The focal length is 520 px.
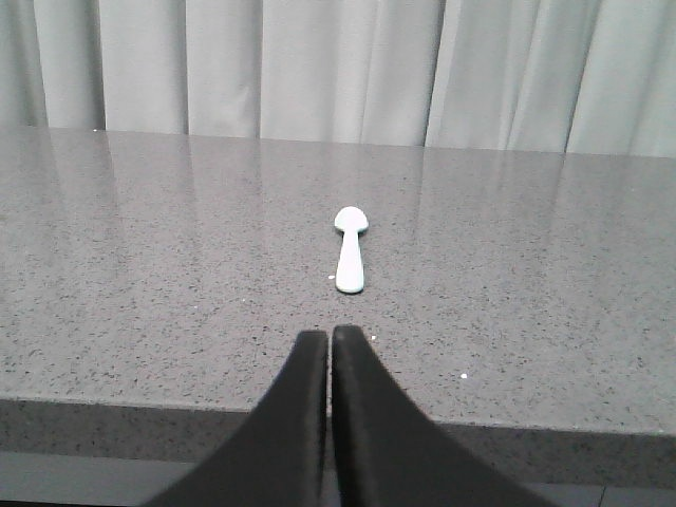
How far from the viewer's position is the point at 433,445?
0.245 ft

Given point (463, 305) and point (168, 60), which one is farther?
point (168, 60)

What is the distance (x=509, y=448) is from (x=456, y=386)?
0.132 ft

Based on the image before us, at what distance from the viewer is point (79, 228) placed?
0.490 metres

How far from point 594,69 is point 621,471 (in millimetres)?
691

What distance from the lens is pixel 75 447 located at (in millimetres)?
290

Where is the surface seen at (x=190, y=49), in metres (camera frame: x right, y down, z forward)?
(-0.206, -0.283, 0.820)

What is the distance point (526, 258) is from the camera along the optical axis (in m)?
0.466

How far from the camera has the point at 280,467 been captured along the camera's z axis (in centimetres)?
6.7

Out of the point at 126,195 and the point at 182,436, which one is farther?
the point at 126,195

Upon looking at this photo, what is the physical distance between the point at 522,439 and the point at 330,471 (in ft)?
0.334

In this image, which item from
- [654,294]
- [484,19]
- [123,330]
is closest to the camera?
[123,330]

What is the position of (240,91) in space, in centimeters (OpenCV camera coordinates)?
(-13.4, -22.5, 84.4)

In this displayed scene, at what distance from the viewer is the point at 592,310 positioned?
385 millimetres

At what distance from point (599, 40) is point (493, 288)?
57.4 centimetres

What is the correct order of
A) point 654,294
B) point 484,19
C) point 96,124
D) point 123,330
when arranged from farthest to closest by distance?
point 96,124 → point 484,19 → point 654,294 → point 123,330

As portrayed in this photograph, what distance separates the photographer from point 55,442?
0.289m

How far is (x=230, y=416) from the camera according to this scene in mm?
277

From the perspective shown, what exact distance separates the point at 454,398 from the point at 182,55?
71.7 centimetres

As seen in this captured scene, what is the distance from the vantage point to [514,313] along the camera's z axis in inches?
14.82

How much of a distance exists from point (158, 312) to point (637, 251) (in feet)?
1.381

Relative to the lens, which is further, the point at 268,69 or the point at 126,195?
the point at 268,69

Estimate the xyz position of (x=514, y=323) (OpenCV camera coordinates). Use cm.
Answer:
(13.1, 6.3, 36.4)
